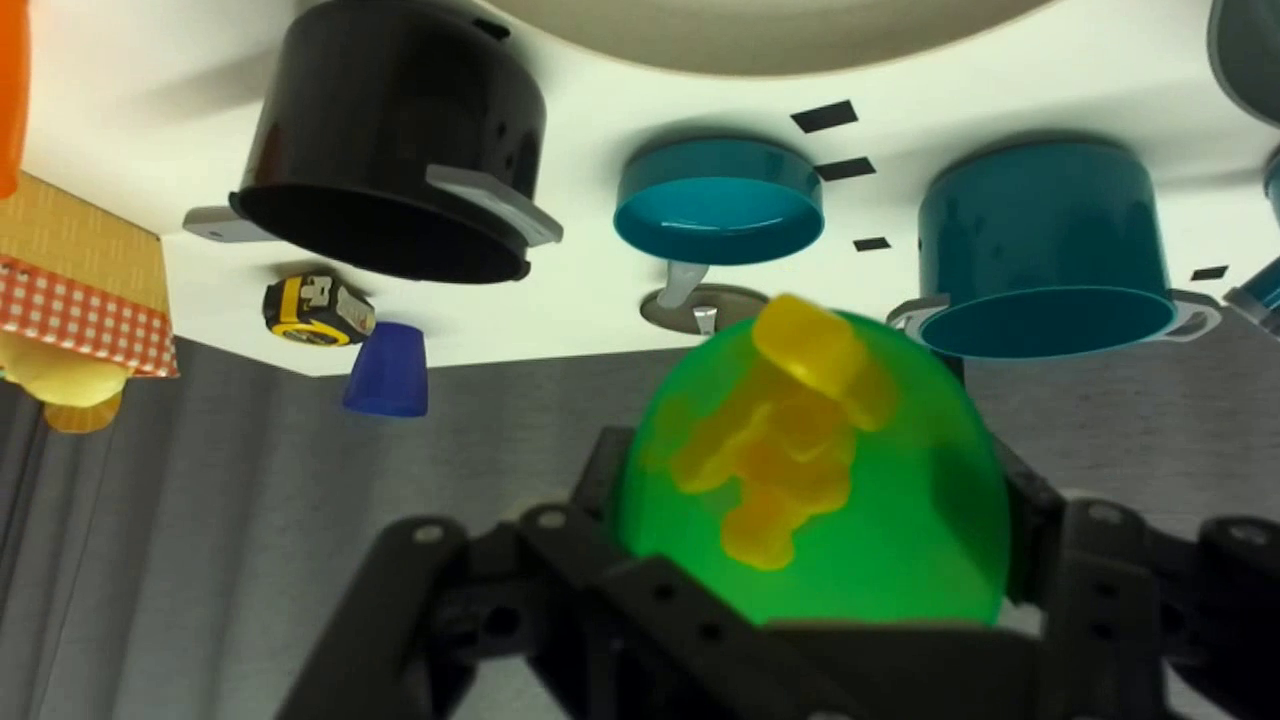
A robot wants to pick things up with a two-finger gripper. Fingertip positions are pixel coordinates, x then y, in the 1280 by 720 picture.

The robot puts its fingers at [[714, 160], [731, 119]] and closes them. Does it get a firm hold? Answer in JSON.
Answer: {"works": true}

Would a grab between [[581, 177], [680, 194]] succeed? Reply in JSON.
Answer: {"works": true}

